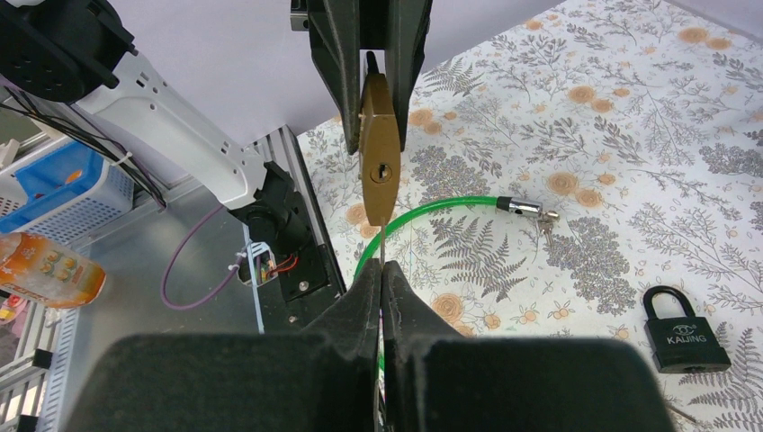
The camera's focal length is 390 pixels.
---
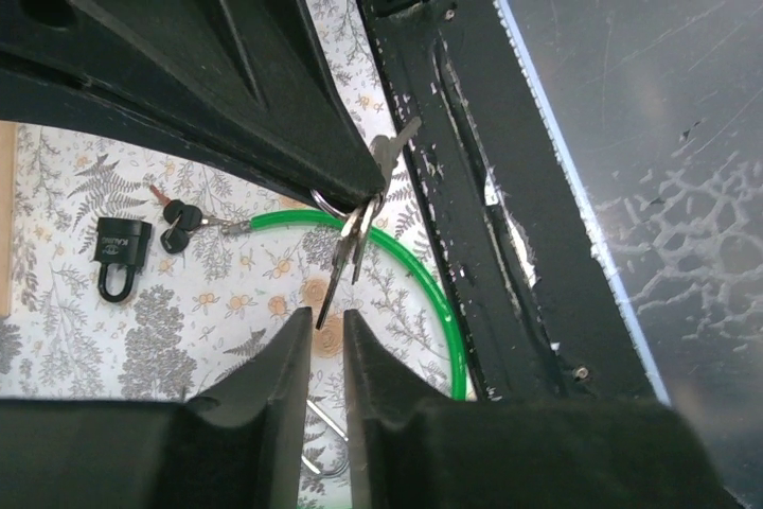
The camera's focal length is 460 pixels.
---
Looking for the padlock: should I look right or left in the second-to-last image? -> Right
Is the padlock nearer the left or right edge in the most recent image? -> Left
